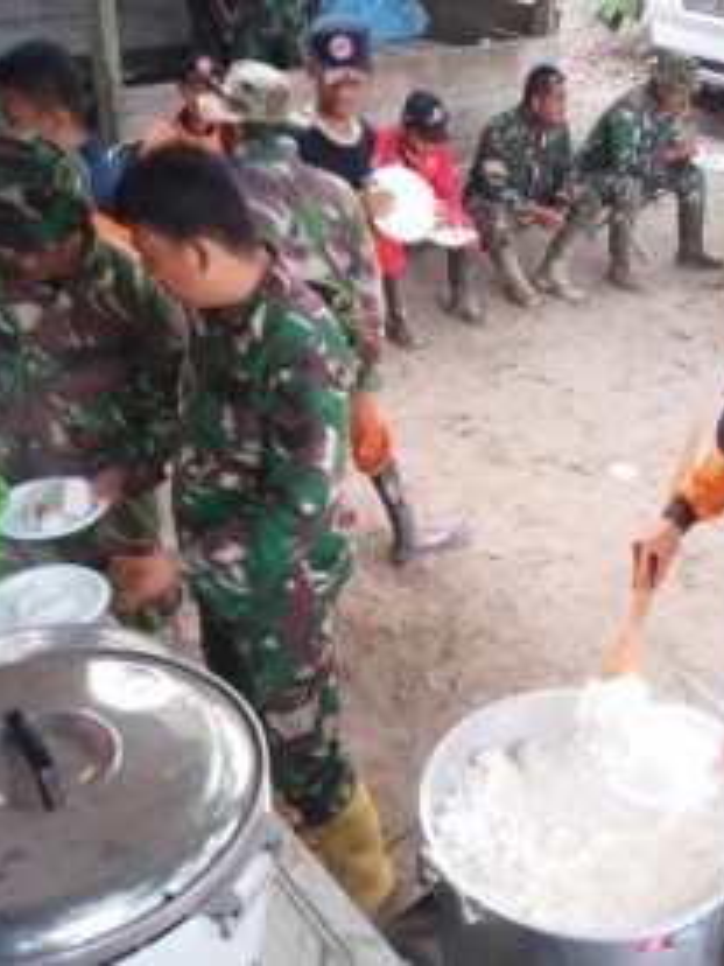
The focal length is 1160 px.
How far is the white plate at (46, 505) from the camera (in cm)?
237.5
